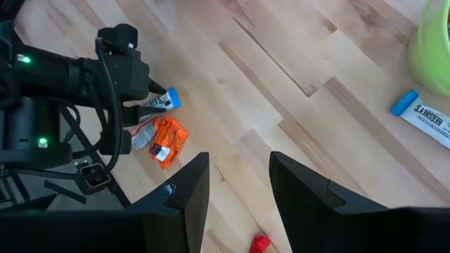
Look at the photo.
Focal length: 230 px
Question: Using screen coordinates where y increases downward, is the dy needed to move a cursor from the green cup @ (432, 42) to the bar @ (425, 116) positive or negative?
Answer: Positive.

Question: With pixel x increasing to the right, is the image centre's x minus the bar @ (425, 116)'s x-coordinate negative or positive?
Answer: Negative.

